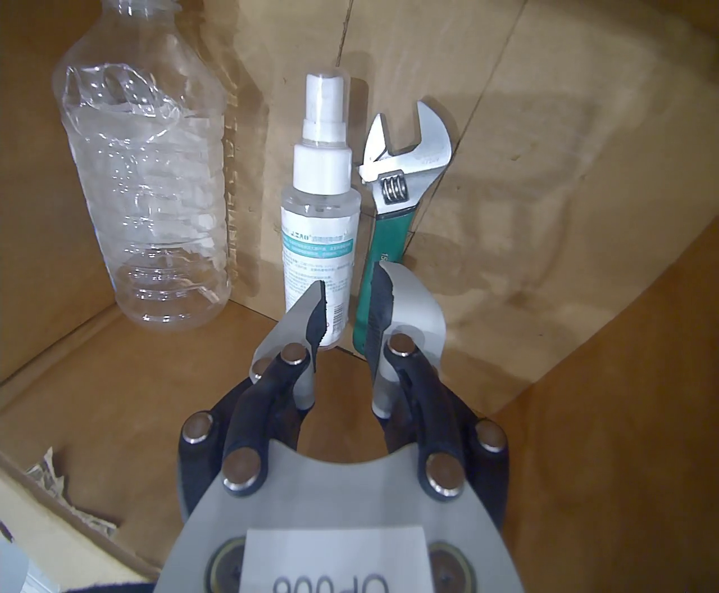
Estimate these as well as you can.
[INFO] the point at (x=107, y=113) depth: 10.5 centimetres
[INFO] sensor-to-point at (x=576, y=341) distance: 14.2 centimetres
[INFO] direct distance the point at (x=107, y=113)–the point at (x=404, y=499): 16.9 centimetres
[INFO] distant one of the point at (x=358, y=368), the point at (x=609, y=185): the point at (x=358, y=368)
